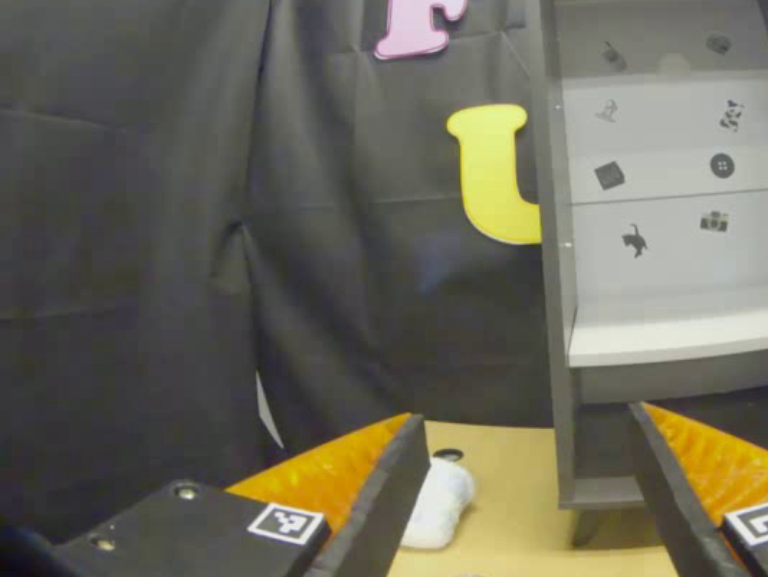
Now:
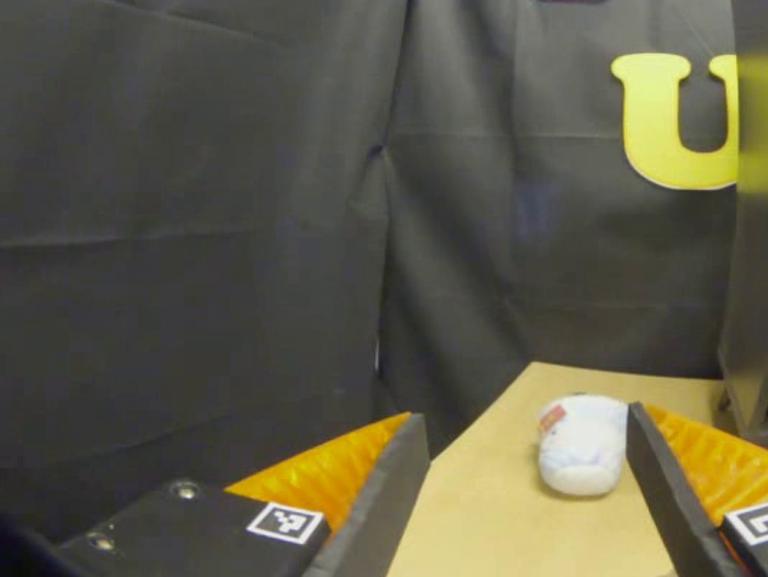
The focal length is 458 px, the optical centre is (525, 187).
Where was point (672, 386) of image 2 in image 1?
[540, 437]
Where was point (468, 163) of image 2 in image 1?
[318, 232]
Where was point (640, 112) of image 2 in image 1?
[477, 168]
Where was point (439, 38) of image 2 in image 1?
[287, 107]
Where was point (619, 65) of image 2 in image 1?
[454, 121]
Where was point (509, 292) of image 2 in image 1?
[374, 357]
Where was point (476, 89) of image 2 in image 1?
[321, 158]
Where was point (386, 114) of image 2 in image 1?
[245, 187]
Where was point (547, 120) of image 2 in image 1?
[386, 183]
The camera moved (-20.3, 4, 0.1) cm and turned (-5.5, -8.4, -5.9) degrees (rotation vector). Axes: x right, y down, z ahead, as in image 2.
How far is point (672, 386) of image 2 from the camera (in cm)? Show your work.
Same point in image 1: (540, 437)
Lens distortion: too large to triangulate
Depth by eye ≈ 83.8 cm
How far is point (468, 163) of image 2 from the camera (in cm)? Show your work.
Same point in image 1: (318, 232)
Lens distortion: too large to triangulate
Depth by eye ≈ 104.6 cm
